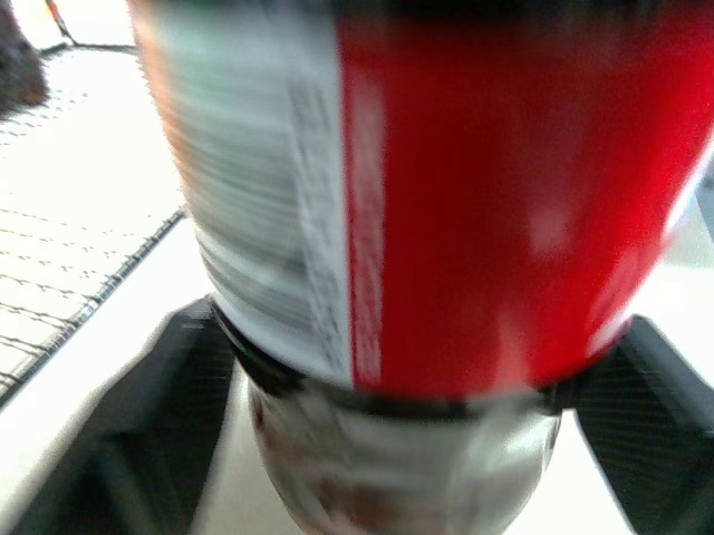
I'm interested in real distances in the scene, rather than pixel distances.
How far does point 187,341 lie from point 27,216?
217mm

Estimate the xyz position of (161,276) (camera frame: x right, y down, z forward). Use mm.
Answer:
(-84, 3, 188)

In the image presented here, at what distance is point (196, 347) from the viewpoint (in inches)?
2.72

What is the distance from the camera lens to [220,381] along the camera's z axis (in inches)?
2.98

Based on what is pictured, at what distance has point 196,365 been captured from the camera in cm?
6.9

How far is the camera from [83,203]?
0.758 ft

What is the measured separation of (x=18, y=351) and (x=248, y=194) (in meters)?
0.164

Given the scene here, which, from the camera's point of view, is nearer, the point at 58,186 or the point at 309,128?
the point at 309,128

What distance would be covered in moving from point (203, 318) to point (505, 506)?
61 mm

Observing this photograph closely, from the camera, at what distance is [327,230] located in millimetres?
48

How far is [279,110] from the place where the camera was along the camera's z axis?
0.146 ft

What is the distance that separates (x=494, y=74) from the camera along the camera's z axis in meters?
0.039

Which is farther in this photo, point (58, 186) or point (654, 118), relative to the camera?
point (58, 186)

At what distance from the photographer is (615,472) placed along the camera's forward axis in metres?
0.071

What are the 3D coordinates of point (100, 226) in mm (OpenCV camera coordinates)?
(-126, -21, 216)

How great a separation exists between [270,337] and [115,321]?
14.1cm

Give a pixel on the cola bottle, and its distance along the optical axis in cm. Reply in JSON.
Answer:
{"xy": [446, 201], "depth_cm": 4.4}

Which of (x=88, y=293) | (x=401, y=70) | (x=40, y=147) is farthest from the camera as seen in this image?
(x=40, y=147)
